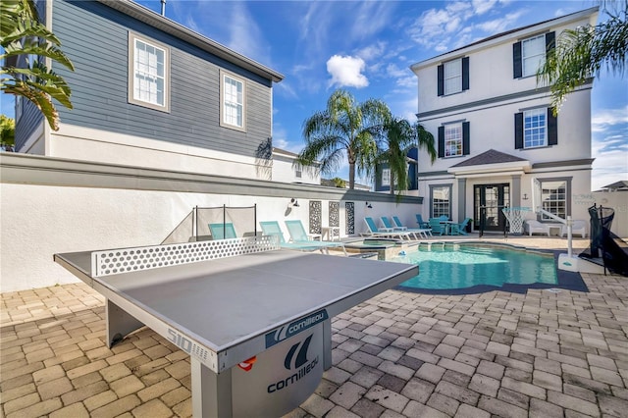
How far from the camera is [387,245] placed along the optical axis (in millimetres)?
9688

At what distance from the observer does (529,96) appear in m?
14.8

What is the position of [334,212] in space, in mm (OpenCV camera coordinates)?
(882, 151, 12453)

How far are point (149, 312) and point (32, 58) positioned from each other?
36.7ft

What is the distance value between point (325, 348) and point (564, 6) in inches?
690

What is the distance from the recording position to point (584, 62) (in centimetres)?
610

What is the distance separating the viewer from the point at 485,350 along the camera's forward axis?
2936mm

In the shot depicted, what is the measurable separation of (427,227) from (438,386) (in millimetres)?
15450

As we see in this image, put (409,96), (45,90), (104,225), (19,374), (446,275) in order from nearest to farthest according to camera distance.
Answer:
1. (19,374)
2. (45,90)
3. (104,225)
4. (446,275)
5. (409,96)

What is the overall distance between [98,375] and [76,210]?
14.3 ft

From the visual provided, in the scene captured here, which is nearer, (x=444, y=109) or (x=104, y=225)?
(x=104, y=225)

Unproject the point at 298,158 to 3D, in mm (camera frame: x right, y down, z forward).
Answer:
(-765, -2541, 14289)

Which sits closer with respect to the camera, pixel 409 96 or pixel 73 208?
pixel 73 208

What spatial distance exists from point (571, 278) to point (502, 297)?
2402mm

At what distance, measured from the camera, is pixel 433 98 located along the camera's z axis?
1767 centimetres

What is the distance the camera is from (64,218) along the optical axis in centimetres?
546

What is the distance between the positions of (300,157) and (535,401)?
12.9 m

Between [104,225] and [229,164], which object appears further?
[229,164]

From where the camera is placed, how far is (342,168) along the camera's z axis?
14508 millimetres

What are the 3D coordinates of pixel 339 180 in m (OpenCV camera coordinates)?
(2.31, -2.67, 26.25)

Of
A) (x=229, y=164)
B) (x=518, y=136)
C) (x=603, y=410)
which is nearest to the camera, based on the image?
(x=603, y=410)

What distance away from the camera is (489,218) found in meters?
16.1

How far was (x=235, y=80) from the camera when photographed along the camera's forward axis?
10891 millimetres
